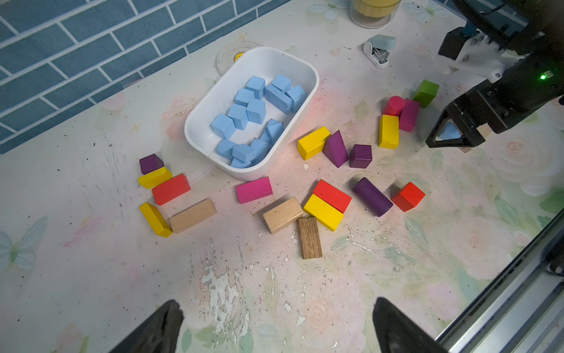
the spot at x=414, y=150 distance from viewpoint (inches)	14
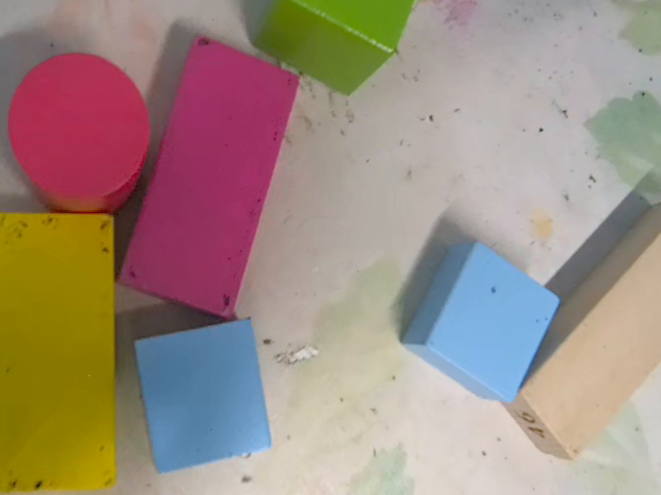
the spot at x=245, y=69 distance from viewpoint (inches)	6
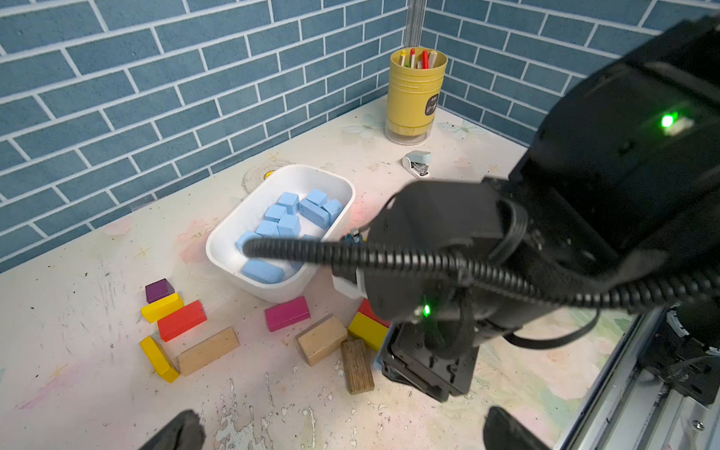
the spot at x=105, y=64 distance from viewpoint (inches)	17
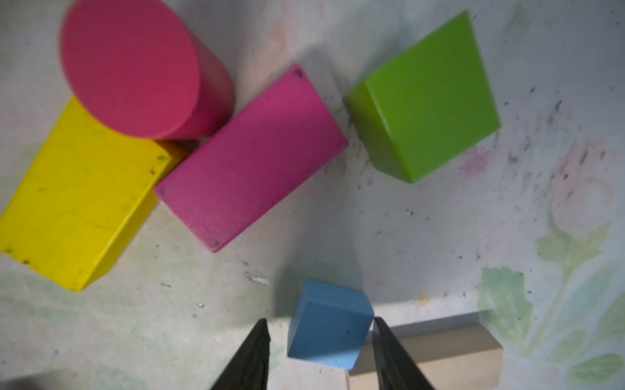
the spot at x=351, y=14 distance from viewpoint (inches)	3
